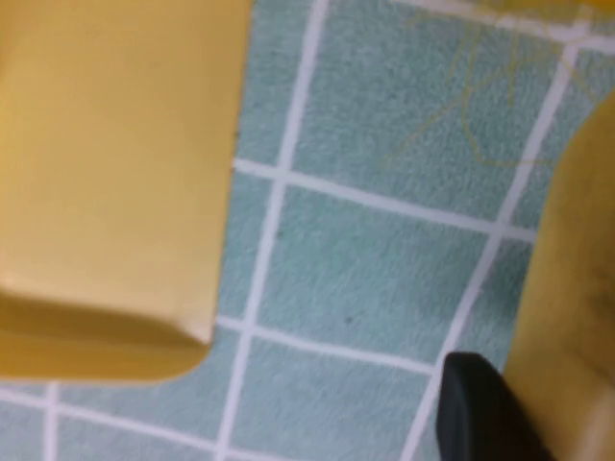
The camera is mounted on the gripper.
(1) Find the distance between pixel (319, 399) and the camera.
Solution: around 14.7 cm
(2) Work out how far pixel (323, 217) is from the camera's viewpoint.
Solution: around 12.7 cm
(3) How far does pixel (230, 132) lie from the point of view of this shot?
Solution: around 12.1 cm
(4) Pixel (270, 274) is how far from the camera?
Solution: around 13.4 cm
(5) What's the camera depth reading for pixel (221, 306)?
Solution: around 13.9 cm
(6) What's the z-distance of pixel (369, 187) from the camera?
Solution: around 12.3 cm
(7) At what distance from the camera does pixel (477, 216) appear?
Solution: around 12.3 cm
